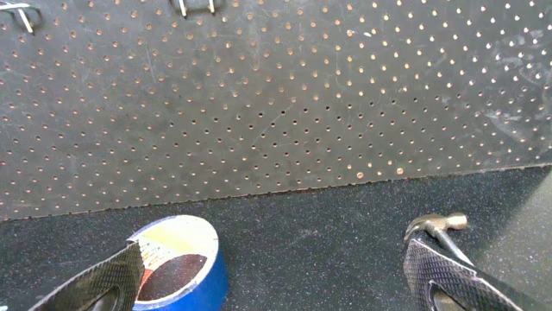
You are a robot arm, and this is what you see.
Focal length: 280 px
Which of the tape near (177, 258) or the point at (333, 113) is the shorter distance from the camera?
the tape near (177, 258)
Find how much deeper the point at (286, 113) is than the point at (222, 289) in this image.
about 3.3 inches
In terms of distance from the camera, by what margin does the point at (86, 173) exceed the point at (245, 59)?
about 1.9 inches
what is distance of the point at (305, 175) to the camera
about 13.8 inches
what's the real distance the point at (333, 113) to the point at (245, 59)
about 4.5 inches
